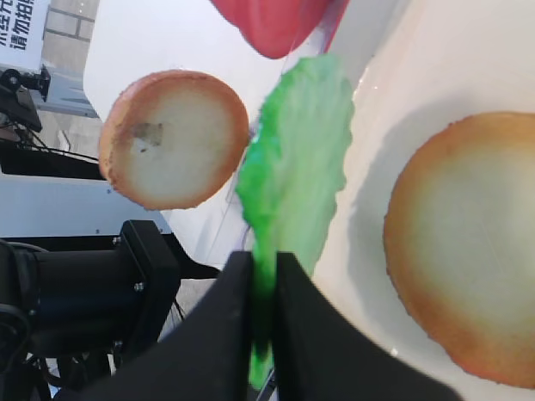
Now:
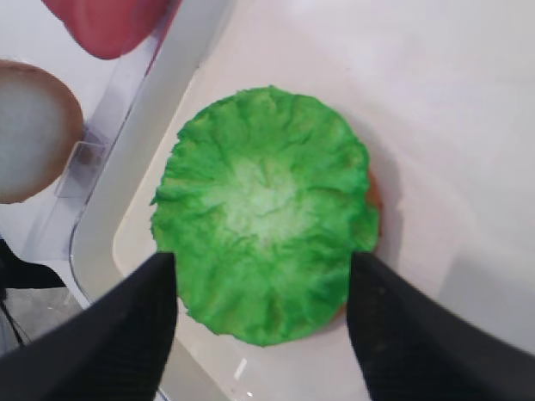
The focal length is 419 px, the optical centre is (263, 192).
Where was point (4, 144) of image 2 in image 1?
[180, 152]
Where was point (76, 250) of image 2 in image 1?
hidden
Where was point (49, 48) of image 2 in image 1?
[213, 55]
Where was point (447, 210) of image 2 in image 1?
out of view
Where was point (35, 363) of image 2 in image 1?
on the gripper
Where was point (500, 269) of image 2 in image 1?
out of view
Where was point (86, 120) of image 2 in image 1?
[251, 123]
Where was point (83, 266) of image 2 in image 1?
hidden
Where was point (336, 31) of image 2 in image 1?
out of view
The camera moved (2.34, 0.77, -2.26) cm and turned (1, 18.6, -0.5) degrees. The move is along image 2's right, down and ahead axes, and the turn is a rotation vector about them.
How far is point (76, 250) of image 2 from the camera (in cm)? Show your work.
Same point in image 1: hidden, so can't triangulate
Depth by eye ≈ 26.2 cm
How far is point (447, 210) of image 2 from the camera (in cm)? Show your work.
Same point in image 1: out of view, so can't triangulate
Depth by eye ≈ 17.8 cm
